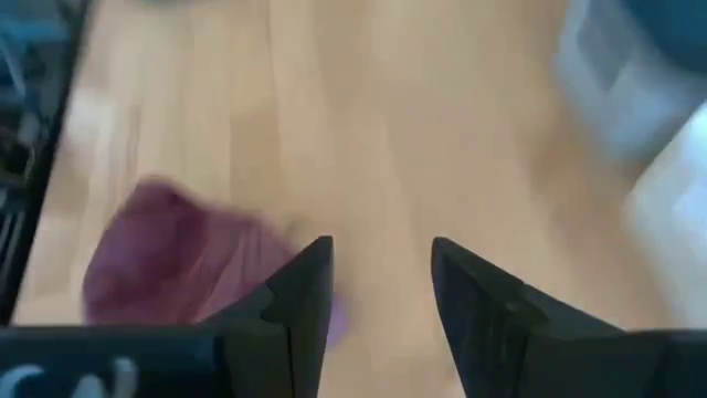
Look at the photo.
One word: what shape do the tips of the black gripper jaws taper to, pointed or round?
Pointed
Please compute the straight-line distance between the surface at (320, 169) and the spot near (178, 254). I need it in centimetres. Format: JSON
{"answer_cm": 12.5}
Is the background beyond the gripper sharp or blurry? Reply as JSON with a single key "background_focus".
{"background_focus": "blurry"}
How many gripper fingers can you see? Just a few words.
Two gripper fingers
